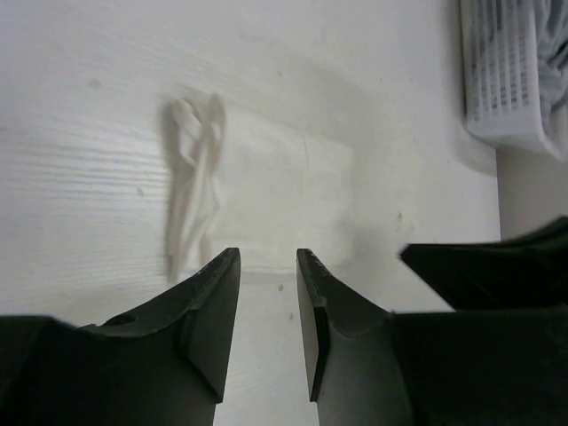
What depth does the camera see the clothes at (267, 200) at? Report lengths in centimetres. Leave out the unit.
27.0
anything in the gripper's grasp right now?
No, nothing between the fingers
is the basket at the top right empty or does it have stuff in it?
Has greyish fabric in it
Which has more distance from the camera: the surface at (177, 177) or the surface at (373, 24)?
surface at (373, 24)
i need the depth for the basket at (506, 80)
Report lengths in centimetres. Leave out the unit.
50.4
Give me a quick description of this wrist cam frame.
Two black gripper fingers point at a pale piece of fabric on a light tabletop, with part of a white slotted basket holding greyish fabric at the top right and a blurry dark shape at the right edge.
